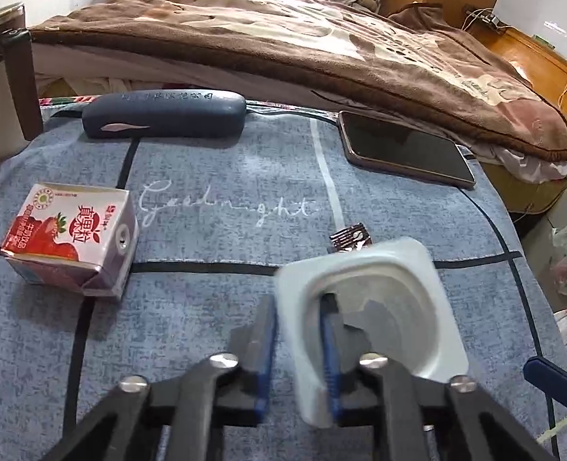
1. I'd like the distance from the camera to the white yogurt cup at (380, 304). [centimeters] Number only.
11.8
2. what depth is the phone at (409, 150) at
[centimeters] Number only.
27.7
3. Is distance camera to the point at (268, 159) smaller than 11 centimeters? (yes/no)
No
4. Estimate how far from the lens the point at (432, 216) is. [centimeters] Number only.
23.0
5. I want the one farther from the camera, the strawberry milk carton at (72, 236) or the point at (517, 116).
point at (517, 116)
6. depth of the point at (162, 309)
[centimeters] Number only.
14.5
